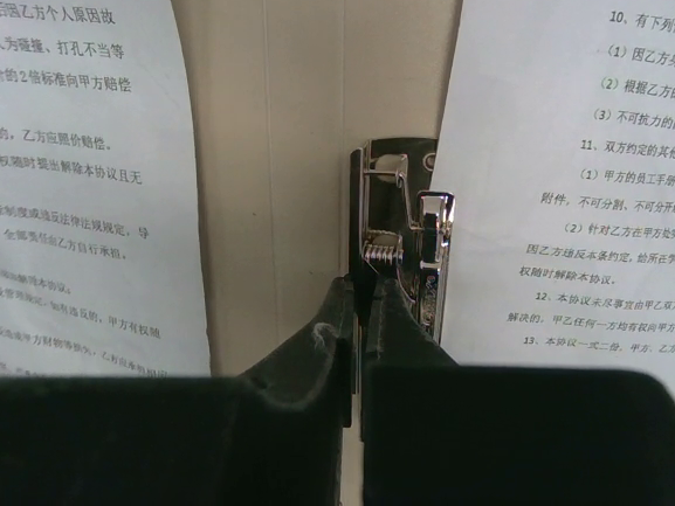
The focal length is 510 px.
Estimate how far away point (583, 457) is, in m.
0.031
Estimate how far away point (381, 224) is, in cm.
15.2
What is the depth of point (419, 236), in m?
0.151
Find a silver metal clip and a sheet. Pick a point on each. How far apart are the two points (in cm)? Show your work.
Silver metal clip: at (401, 216), depth ~ 15.1 cm
Sheet: at (53, 20), depth ~ 15.9 cm
Difference across the image ~ 12.7 cm
Depth difference = 15.9 - 15.1 = 0.8 cm
Straight-line distance = sqrt(difference across the image**2 + depth difference**2) = sqrt(12.7**2 + 0.8**2) = 12.7 cm
